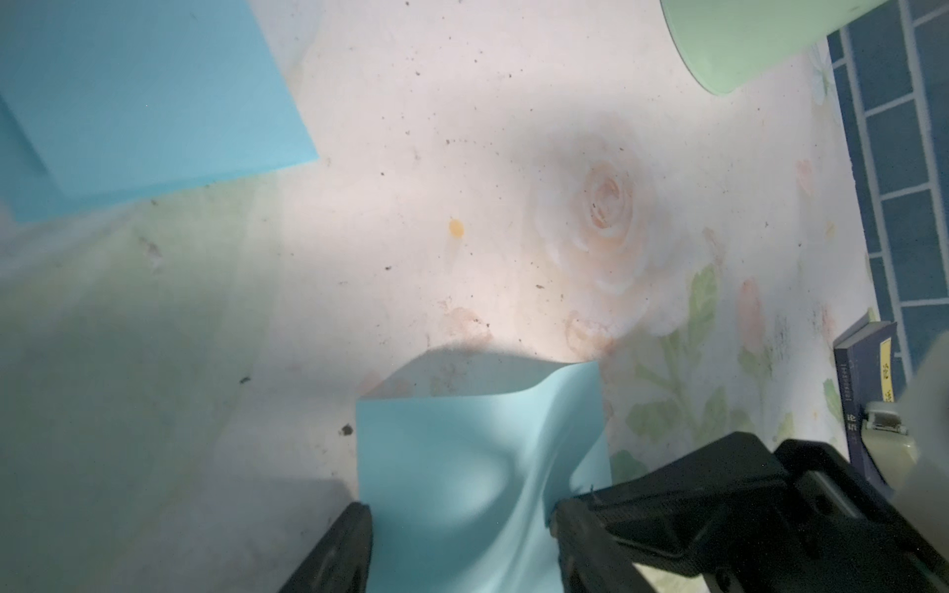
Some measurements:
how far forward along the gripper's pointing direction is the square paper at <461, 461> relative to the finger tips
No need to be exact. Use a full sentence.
Projected onto the approach axis, the distance from the fingertips to the square paper at <461, 461> comes to 16 mm.
